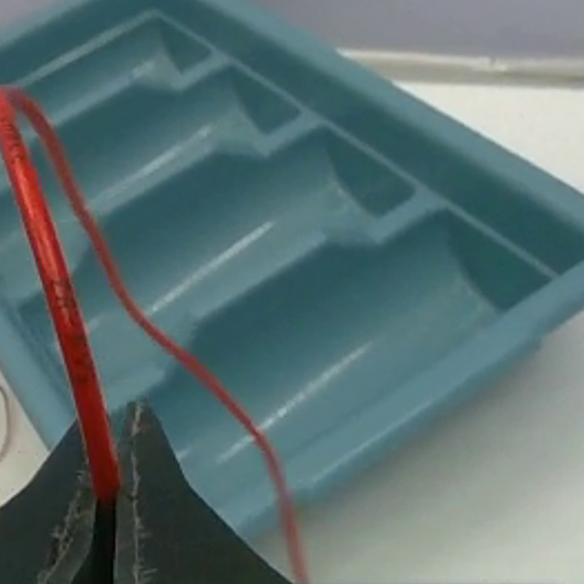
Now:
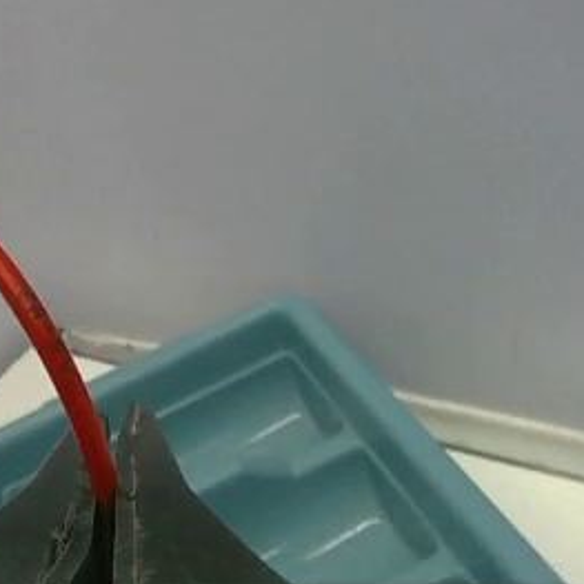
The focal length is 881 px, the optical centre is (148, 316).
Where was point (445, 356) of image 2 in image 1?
[289, 1]
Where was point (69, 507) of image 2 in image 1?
on the gripper
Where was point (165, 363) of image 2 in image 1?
[49, 21]
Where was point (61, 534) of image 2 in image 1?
on the gripper
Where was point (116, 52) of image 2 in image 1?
out of view
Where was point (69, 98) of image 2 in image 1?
out of view
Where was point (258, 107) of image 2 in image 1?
out of view
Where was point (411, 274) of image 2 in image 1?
out of view
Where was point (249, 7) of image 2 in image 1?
out of view
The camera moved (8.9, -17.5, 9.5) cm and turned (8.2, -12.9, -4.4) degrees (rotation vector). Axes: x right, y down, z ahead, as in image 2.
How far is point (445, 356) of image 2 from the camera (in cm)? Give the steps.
Match in image 1: (289, 1)
Lens distortion: small
Without the rotation = (289, 1) rotated by (-8.2, 12.9, 4.4) degrees = (514, 141)
Shift in y = 141 - 356 = -215 px
Pixels from centre = 141 - 316 = -175 px
Depth = (focal length × move down - pixels from centre × move ahead) / shift = (881 × (-17.5) - (-175) × 9.5) / (-215) = (-15417.5 - (-1662.5)) / (-215) = -13755 / (-215) = 64.0 cm
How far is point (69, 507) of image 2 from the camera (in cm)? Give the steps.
Match in image 1: it moves with the camera, so can't triangulate
Depth ≈ 9.9 cm
